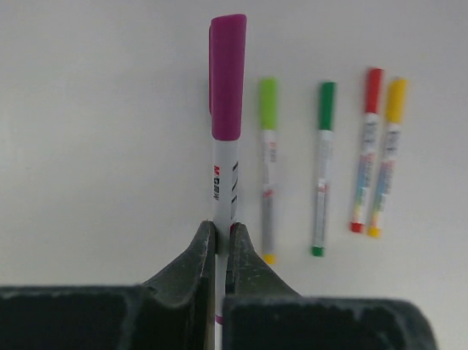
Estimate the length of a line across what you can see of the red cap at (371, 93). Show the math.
Physical size ≈ 3.9 cm
Edge pixels: (369, 112), (376, 68)
Size in the image = √((376 − 369)² + (112 − 68)²) = 45 px
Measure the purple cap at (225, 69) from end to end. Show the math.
Physical size ≈ 4.1 cm
Edge pixels: (222, 139), (228, 15)
Size in the image = √((228 − 222)² + (139 − 15)²) = 124 px
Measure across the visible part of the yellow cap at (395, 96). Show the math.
Physical size ≈ 4.0 cm
Edge pixels: (393, 122), (398, 78)
Size in the image = √((398 − 393)² + (122 − 78)²) = 44 px
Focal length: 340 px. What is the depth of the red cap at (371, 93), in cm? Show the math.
Depth = focal length × physical size ÷ size in the image = 340 × 3.9 ÷ 45 = 29.5 cm
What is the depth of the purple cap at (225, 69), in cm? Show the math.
Depth = focal length × physical size ÷ size in the image = 340 × 4.1 ÷ 124 = 11.2 cm
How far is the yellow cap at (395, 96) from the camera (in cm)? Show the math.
Depth = focal length × physical size ÷ size in the image = 340 × 4.0 ÷ 44 = 30.9 cm
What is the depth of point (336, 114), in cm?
27.6
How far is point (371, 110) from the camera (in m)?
0.281
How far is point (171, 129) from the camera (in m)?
0.234
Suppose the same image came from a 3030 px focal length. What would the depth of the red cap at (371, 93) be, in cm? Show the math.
Depth = focal length × physical size ÷ size in the image = 3030 × 3.9 ÷ 45 = 262.6 cm
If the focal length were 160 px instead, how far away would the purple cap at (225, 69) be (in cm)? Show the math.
Depth = focal length × physical size ÷ size in the image = 160 × 4.1 ÷ 124 = 5.3 cm
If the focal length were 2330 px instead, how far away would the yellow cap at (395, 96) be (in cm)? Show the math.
Depth = focal length × physical size ÷ size in the image = 2330 × 4.0 ÷ 44 = 211.8 cm
